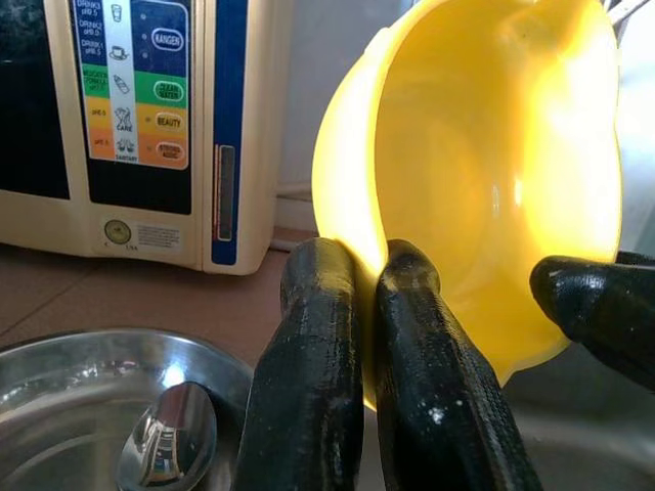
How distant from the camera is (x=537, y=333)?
0.146m

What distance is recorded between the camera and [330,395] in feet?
0.186

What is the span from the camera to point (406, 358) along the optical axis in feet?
0.209

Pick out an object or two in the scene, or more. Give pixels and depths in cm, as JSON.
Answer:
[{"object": "shallow round steel dish", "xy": [72, 410], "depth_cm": 19.3}, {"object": "spoon", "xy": [169, 441], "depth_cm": 17.9}]

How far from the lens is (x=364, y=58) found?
0.340ft

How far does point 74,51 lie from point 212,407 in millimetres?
230

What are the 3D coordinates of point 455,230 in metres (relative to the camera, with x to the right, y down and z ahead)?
(0.055, -0.005, 0.178)

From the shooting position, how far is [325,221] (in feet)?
0.362

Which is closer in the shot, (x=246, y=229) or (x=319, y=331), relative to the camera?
(x=319, y=331)

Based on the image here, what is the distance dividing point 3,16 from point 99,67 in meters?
0.058

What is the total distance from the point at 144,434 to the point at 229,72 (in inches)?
8.24

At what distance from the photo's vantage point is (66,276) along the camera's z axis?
31.5cm

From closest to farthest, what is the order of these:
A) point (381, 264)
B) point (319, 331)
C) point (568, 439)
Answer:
point (319, 331) → point (381, 264) → point (568, 439)

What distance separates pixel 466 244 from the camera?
180 mm

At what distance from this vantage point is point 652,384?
0.112 m

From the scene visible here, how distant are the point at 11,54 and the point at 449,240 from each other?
286 millimetres

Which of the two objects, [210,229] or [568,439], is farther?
[568,439]

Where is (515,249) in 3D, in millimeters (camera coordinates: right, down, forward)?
(80, 3, 176)
